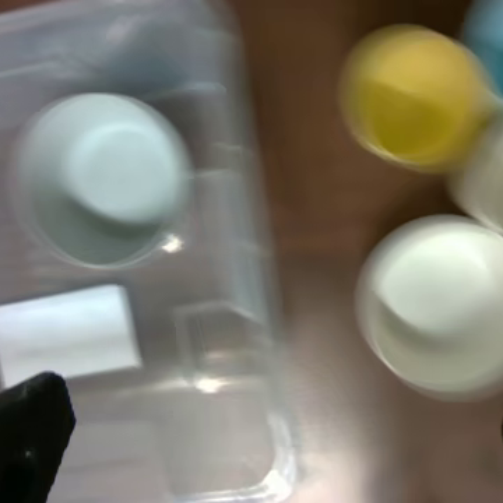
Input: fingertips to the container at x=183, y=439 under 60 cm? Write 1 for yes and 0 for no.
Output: 1
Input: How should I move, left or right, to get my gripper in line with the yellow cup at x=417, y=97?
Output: right
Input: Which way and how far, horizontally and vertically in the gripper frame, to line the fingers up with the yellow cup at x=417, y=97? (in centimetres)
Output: 8.2 right and 4.1 up
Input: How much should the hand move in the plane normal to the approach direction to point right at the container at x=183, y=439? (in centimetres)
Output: 8.4 left and 23.6 down
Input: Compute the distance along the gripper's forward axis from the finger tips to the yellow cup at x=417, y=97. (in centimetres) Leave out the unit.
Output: 22.1
